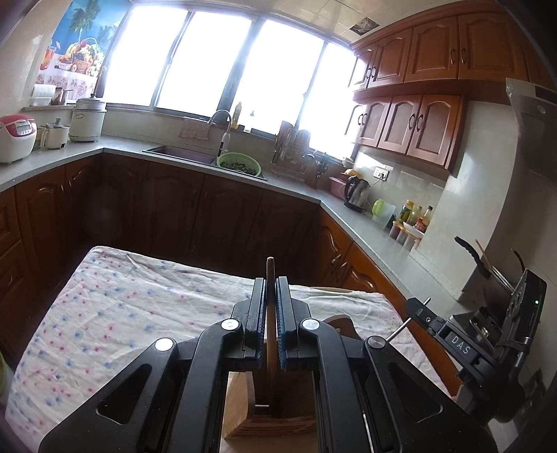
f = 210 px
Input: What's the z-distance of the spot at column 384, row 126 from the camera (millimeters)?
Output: 1158 mm, roughly.
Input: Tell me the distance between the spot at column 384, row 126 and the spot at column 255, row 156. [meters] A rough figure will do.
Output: I'd say 1.01 m.
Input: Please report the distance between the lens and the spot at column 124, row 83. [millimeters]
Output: Somewhere near 1343 mm.
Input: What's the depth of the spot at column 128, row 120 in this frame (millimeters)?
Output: I'd estimate 1393 mm.
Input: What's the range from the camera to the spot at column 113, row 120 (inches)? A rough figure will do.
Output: Approximately 54 in.
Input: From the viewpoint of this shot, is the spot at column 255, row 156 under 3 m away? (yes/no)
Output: Yes.
